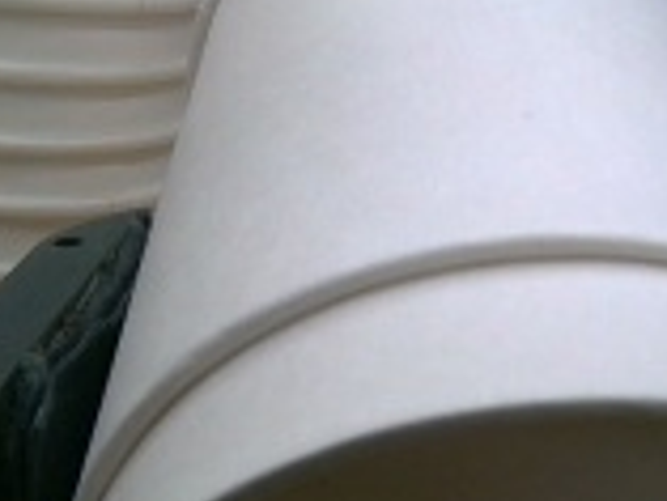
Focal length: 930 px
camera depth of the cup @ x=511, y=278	58 millimetres.
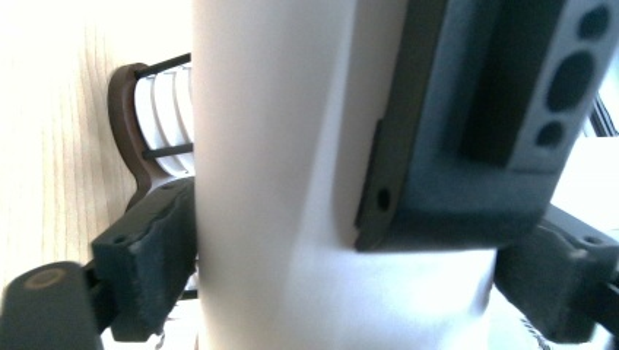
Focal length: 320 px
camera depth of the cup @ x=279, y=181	54 millimetres.
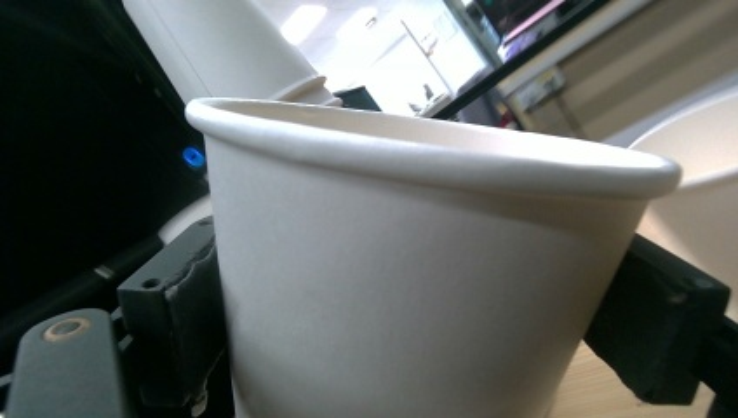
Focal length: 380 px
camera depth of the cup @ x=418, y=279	50 millimetres.
